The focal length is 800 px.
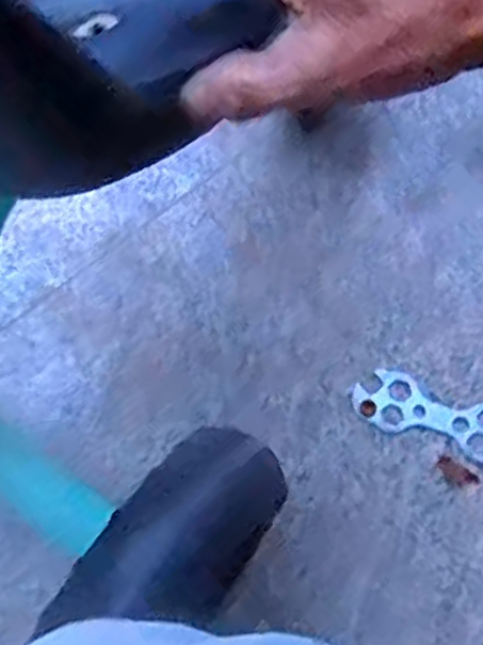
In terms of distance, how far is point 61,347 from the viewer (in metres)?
0.63

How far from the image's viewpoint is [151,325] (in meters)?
0.63

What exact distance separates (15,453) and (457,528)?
309mm

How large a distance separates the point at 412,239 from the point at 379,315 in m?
0.07

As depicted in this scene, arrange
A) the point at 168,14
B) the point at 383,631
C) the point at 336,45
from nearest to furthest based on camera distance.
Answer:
1. the point at 336,45
2. the point at 168,14
3. the point at 383,631

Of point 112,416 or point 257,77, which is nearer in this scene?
point 257,77

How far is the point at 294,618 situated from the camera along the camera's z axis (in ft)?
1.80

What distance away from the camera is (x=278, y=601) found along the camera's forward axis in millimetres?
552

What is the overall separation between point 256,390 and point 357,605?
0.16m

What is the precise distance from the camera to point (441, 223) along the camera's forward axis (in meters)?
0.66

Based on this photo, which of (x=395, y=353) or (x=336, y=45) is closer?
(x=336, y=45)

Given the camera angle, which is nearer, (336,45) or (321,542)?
(336,45)

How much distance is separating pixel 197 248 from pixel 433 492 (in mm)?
257

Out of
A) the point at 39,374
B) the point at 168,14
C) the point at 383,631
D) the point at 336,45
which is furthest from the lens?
the point at 39,374

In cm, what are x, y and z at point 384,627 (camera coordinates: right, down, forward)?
(9.5, 20.3, 55.8)

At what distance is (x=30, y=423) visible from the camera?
593 mm

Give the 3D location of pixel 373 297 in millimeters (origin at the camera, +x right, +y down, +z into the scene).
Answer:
(104, -20, 638)

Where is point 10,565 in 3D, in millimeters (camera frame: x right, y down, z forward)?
(-165, 173, 577)

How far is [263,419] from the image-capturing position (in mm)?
605

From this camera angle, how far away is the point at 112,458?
583 millimetres

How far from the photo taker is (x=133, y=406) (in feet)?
1.98

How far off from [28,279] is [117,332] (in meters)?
0.09

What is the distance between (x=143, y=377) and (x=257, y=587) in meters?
0.17
